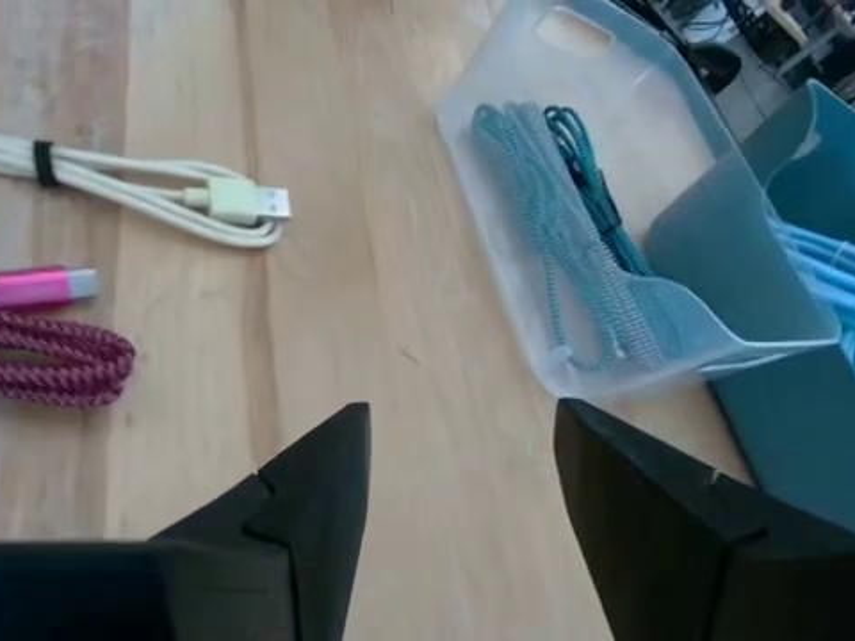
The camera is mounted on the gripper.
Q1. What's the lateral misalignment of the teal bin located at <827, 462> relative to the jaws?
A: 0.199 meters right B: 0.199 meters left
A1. A

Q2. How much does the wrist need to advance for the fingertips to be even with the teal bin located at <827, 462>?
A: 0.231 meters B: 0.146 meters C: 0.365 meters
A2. B

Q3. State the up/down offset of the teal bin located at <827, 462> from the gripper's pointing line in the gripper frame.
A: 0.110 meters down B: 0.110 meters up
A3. A

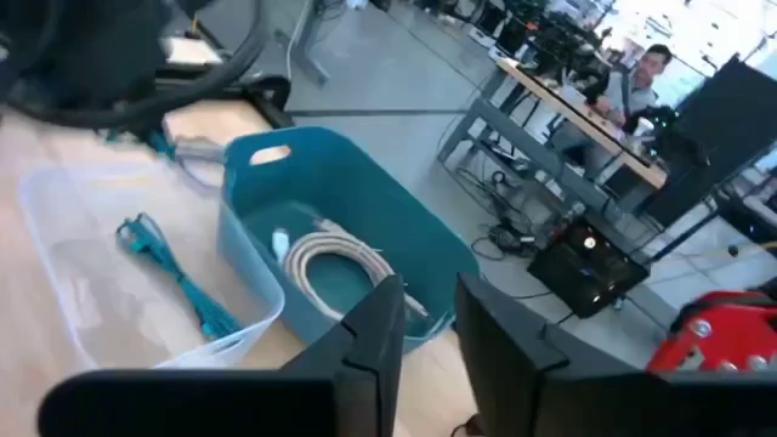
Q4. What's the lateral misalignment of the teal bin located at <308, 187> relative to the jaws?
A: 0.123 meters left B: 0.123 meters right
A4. A

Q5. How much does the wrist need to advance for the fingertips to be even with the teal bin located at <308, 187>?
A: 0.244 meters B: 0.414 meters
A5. B

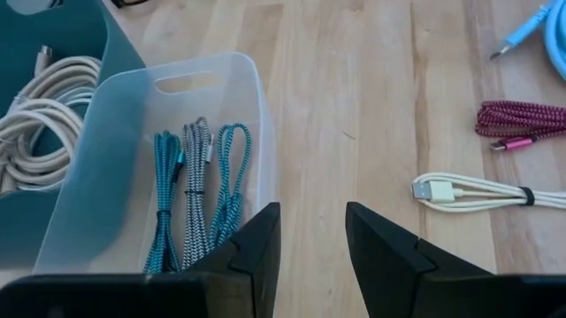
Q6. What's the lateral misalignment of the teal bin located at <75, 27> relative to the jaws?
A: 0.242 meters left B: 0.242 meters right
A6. A

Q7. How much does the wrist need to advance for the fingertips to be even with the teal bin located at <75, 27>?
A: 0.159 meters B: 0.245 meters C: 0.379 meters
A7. B

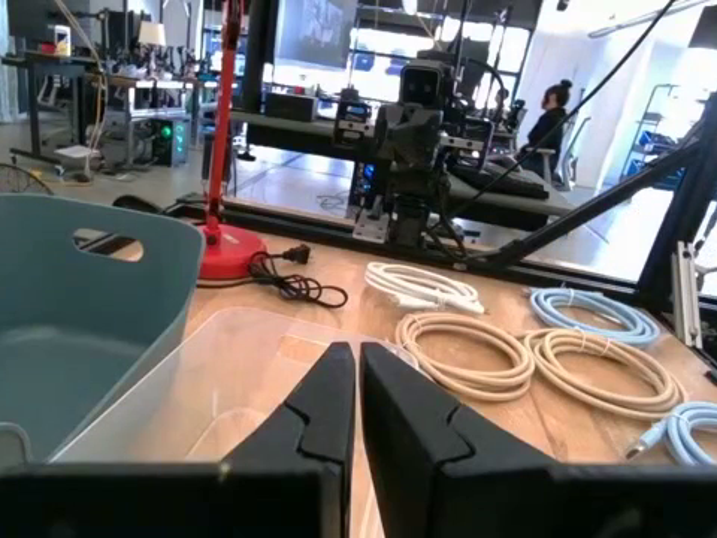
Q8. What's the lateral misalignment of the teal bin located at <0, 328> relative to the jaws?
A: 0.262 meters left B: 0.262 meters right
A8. A

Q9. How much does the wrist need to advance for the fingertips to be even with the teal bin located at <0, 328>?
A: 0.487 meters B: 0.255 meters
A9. B

